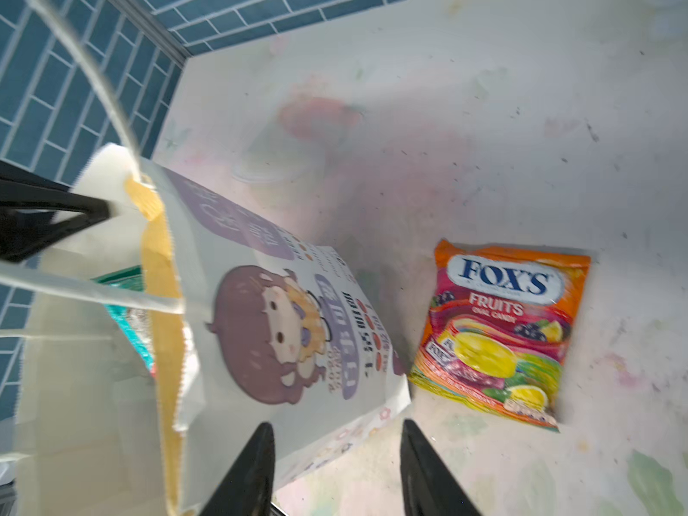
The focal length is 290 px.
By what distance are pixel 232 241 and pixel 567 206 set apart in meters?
0.329

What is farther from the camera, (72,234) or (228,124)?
(228,124)

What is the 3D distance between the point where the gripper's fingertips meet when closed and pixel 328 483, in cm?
30.8

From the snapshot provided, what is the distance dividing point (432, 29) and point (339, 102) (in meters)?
0.160

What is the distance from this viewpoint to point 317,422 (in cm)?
15.2

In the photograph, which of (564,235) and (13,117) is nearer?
(564,235)

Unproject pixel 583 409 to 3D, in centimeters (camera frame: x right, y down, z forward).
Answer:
(21.1, 12.6, 26.2)

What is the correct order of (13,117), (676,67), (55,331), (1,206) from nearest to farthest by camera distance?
(1,206)
(55,331)
(676,67)
(13,117)

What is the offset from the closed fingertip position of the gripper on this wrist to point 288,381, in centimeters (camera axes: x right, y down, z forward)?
(-2.1, 0.1, 4.3)

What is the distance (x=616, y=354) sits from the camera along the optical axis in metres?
0.264

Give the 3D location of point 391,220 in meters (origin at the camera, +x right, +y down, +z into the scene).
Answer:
(0.061, -0.045, 0.387)

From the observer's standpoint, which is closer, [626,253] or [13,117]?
[626,253]

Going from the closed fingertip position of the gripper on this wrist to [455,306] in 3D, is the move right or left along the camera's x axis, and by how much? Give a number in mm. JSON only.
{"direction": "right", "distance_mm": 114}

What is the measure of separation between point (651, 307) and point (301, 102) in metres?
0.521

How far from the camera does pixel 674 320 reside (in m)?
0.255

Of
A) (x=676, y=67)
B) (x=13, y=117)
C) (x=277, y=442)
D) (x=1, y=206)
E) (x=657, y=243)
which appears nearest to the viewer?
(x=277, y=442)

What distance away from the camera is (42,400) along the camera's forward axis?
0.565 ft

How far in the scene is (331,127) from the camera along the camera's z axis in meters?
0.476

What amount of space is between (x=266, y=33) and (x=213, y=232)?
672 mm

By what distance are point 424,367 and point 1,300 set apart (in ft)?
2.612

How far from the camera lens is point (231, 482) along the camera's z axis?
0.216 feet

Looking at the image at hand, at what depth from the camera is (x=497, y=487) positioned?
0.888 ft

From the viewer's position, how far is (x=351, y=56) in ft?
1.629

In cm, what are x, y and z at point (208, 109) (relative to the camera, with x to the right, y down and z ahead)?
(-30.2, -30.6, 64.4)

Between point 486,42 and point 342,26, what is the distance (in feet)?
0.831

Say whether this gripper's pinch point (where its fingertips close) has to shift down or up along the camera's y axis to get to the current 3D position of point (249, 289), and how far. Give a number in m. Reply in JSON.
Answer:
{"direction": "up", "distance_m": 0.039}

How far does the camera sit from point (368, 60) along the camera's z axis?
47.8 cm
